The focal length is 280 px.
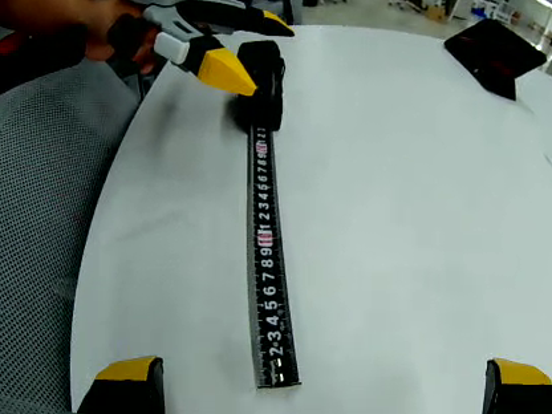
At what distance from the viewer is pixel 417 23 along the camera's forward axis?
102.42 inches

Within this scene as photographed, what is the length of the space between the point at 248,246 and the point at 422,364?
0.496ft

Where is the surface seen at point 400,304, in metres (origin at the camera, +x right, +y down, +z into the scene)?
(0.085, 0.068, 0.174)

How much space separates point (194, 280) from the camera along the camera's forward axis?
0.20 m

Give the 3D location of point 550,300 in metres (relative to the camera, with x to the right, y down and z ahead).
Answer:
(0.242, 0.082, 0.151)

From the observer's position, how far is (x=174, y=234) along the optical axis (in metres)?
0.22

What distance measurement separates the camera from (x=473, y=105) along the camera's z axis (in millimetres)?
322

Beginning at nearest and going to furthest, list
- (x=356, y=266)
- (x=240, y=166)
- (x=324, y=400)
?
(x=324, y=400), (x=356, y=266), (x=240, y=166)

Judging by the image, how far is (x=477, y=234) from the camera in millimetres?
200

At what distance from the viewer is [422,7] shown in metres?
2.97

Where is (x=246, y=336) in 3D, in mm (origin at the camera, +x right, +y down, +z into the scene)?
(-22, 84, 171)

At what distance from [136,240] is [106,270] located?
0.123ft

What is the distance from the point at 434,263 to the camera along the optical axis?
18.9cm

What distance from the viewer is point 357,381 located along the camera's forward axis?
0.481 ft

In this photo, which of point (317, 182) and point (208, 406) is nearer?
point (208, 406)

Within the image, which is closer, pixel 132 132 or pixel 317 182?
pixel 317 182

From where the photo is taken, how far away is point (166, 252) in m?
0.21

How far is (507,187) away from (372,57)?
303 mm

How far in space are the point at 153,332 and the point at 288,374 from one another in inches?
3.99

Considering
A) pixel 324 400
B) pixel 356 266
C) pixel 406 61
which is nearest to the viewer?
pixel 324 400

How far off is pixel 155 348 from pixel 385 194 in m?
0.22

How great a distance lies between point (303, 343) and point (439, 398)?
4.03 inches

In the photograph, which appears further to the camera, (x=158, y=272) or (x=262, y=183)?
(x=262, y=183)
